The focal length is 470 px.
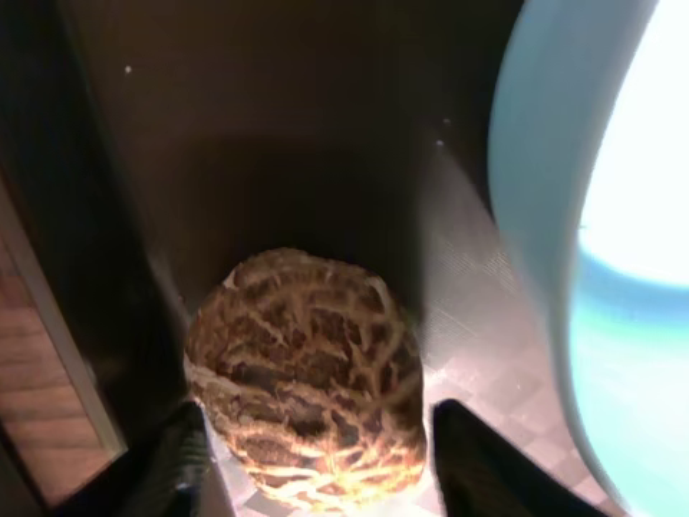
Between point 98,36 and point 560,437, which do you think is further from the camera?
point 560,437

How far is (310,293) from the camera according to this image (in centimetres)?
8.2

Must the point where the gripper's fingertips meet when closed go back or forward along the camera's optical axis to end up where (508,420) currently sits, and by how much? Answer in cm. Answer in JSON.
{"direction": "forward", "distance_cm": 2.5}

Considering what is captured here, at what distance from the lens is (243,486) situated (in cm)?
11.8

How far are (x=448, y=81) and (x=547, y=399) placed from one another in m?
0.083

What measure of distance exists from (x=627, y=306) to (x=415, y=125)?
0.194ft

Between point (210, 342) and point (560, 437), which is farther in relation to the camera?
point (560, 437)

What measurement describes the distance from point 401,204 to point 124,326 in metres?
0.060

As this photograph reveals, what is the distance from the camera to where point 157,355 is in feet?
0.318

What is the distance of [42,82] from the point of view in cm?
7.1

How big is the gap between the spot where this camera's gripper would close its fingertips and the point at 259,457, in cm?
1.6

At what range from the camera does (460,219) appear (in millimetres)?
93

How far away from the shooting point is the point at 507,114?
3.23 inches

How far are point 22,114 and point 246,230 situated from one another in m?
0.041

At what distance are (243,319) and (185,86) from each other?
1.60 inches

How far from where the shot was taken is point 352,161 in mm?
86

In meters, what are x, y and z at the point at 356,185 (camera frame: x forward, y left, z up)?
(0.088, -0.002, 0.014)

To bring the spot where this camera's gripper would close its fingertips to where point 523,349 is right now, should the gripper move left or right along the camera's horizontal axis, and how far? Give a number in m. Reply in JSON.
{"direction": "right", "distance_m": 0.048}

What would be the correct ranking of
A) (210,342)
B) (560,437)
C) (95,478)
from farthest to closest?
(560,437) → (210,342) → (95,478)

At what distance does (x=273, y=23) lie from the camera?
0.243 ft

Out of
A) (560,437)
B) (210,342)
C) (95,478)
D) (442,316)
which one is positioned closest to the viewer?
(95,478)

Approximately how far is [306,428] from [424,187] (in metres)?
0.049

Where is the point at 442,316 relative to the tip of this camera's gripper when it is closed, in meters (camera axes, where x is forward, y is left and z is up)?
(0.009, -0.028, 0.021)

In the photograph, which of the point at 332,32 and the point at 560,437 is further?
the point at 560,437

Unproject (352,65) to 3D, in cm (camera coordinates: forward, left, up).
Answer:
(7.8, -0.1, 3.2)

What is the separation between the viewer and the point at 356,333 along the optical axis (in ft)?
0.264

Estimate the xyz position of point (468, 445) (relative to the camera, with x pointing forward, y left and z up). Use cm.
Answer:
(7.4, -1.9, -2.9)
